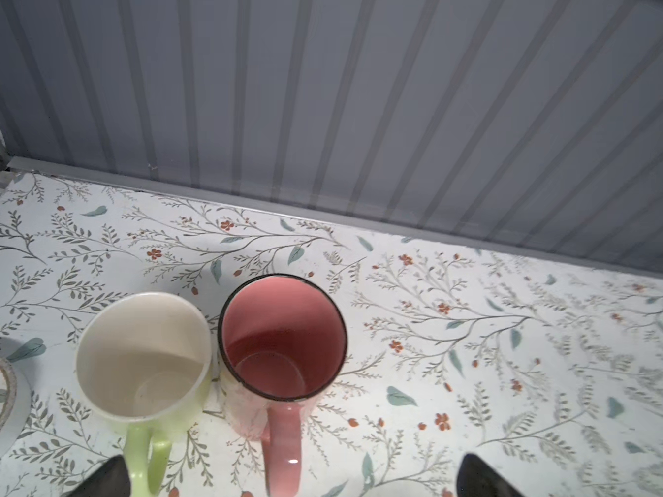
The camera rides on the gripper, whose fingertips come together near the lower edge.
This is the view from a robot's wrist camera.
- distance from fingertips to the handle located at column 284, row 423: 10.2cm
- distance from fingertips to the green mug located at column 142, row 353: 21.8cm
- distance from fingertips to the pink mug located at column 280, row 332: 20.6cm
